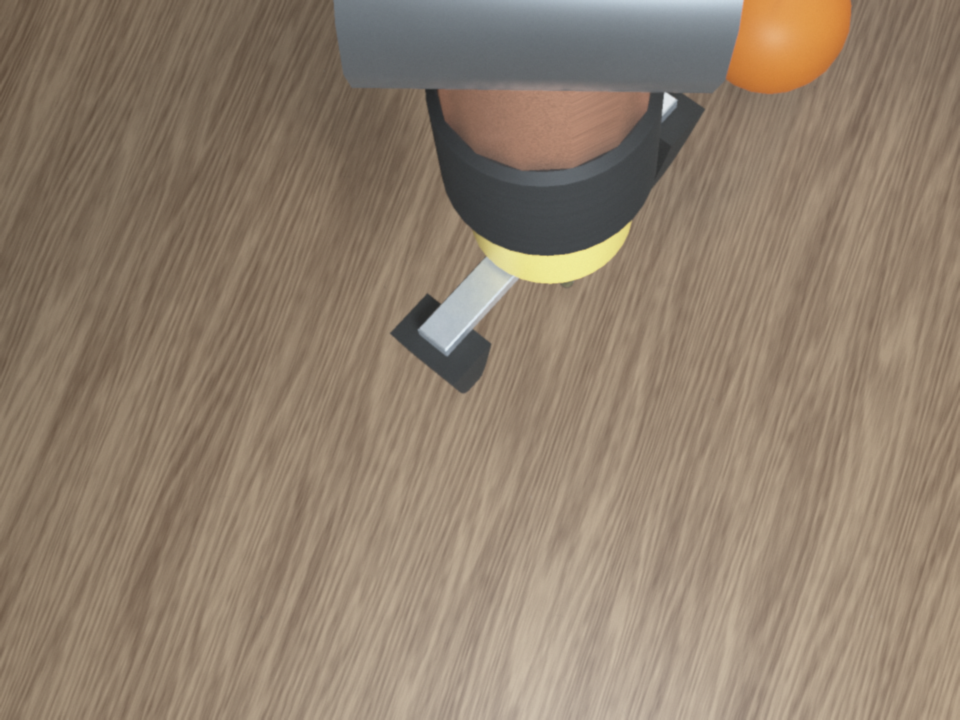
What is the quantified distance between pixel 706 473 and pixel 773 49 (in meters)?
0.21

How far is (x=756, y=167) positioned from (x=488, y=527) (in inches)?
9.11

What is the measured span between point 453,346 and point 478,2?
0.18m

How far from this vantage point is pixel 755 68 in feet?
2.13

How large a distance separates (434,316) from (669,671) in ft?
0.89

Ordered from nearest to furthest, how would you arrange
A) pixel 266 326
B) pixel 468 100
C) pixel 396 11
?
pixel 396 11, pixel 468 100, pixel 266 326

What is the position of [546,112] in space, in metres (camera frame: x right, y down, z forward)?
(0.017, -0.065, 0.348)

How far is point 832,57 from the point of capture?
65.5 cm

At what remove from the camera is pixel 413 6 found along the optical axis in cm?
29.5

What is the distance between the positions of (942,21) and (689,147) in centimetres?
15.2

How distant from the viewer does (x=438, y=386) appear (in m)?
0.67

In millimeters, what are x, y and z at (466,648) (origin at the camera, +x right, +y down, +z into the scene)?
(-7, 140, 648)

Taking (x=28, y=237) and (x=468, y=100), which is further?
(x=28, y=237)

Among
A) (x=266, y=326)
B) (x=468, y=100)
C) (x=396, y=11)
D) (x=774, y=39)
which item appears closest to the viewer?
(x=396, y=11)

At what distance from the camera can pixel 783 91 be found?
67.0 centimetres

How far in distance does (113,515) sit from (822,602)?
0.35 m

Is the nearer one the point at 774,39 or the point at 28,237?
the point at 774,39

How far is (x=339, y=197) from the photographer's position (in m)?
0.69

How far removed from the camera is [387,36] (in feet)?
0.99

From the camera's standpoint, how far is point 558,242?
1.355 feet

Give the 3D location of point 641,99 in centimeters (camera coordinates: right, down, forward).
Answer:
(4.5, -7.2, 37.1)

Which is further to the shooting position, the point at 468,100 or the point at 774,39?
the point at 774,39

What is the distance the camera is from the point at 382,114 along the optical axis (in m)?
0.70
